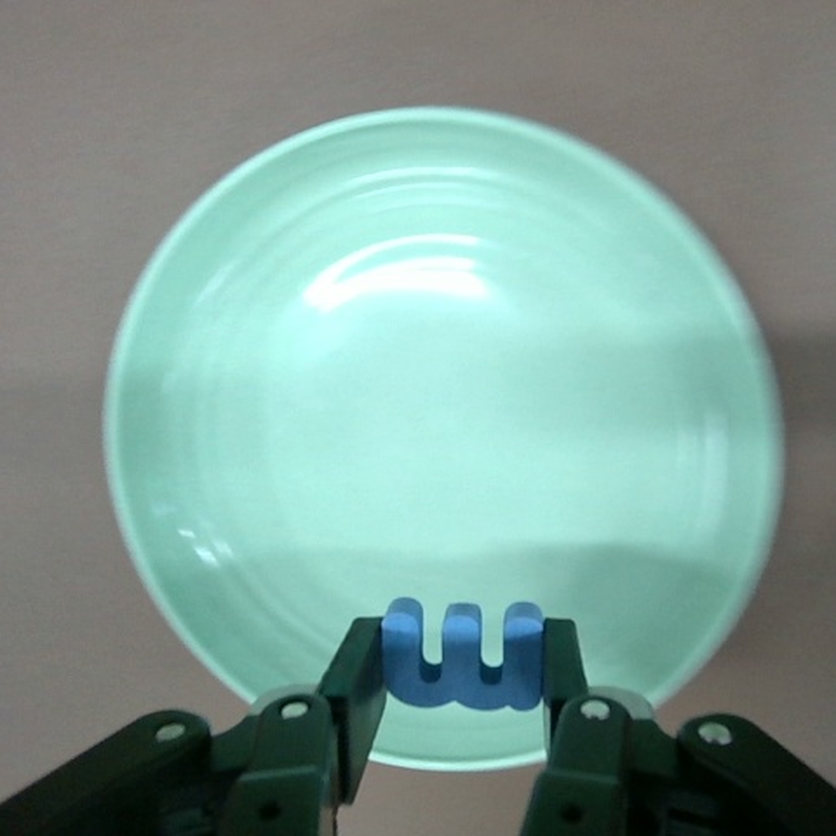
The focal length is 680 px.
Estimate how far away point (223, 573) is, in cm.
22.5
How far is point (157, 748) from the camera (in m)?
0.10
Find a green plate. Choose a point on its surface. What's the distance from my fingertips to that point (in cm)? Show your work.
Where the fingertips would meet: pixel (461, 680), depth ≈ 16.4 cm
Green plate: pixel (434, 361), depth ≈ 21.3 cm
Ahead = object depth − fingertip depth = 21.3 − 16.4 = 4.9 cm
Right of the fingertips ≈ -1.1 cm
Down from the fingertips ≈ -8.2 cm
Straight-line distance = √(ahead² + right² + down²) = √(4.9² + (-1.1)² + (-8.2)²) = 9.6 cm
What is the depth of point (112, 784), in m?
0.10
